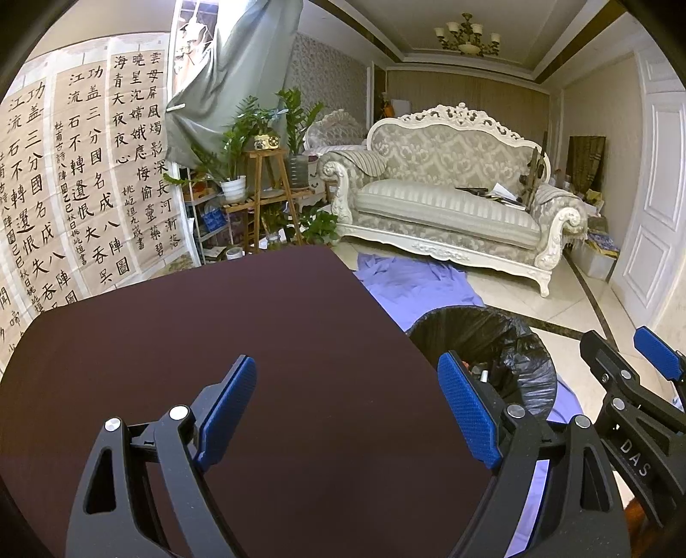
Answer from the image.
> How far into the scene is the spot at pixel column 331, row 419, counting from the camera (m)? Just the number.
0.211
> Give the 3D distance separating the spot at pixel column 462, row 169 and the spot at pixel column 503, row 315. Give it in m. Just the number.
1.818
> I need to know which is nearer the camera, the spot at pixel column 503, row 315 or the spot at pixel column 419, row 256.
spot at pixel column 503, row 315
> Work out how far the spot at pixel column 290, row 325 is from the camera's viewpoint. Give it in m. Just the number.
0.314
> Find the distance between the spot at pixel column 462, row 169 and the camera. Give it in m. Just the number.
1.801
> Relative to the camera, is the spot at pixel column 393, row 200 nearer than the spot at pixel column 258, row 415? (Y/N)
N
